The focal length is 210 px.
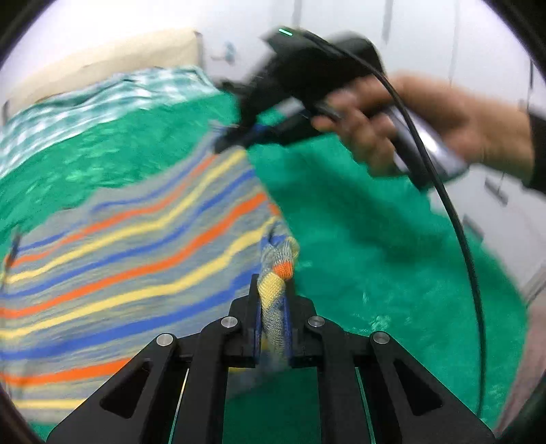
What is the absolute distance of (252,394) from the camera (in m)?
0.11

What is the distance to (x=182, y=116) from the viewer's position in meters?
0.53

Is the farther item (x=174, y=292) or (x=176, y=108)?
(x=176, y=108)

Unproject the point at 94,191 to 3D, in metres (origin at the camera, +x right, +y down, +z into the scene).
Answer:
(-0.280, -0.055, 0.246)

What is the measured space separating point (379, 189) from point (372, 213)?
6.6cm

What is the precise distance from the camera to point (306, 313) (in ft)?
0.26

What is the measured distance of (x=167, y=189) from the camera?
0.23 metres

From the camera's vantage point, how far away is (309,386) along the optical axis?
0.378 ft

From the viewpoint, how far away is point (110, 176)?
28.0 centimetres

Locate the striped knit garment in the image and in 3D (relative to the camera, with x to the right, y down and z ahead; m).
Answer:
[137, 246], at (-0.127, 0.019, 0.172)

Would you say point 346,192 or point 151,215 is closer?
point 151,215

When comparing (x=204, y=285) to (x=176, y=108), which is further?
(x=176, y=108)

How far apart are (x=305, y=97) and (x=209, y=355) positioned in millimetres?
200

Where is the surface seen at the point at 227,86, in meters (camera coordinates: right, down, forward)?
(-0.301, -0.997, 1.246)

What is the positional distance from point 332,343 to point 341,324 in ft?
0.36

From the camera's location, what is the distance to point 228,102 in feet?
2.23

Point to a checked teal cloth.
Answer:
[102,99]

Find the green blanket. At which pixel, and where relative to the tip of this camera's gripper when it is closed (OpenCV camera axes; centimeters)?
[358,239], offset (10.0, -2.0, 9.1)

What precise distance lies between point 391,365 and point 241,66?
79.68 inches

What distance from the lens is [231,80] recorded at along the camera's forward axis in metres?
1.49
